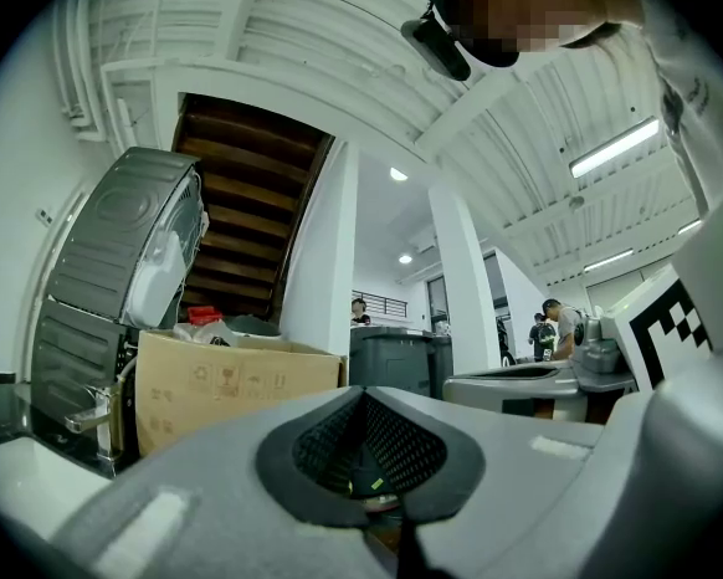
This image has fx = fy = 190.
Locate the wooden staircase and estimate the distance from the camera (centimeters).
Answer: (251,200), 141 cm
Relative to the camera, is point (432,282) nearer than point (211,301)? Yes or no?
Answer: No.
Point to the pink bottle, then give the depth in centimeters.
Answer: This photo doesn't show any pink bottle.
